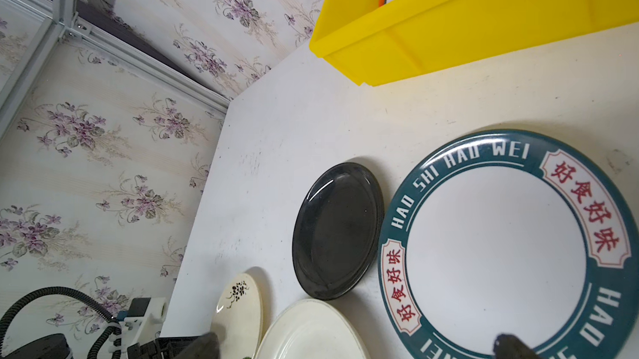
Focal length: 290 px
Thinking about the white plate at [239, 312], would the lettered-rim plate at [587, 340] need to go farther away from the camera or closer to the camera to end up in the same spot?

Farther.

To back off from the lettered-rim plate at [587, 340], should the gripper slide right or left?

Left.

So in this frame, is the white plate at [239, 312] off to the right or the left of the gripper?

Left.

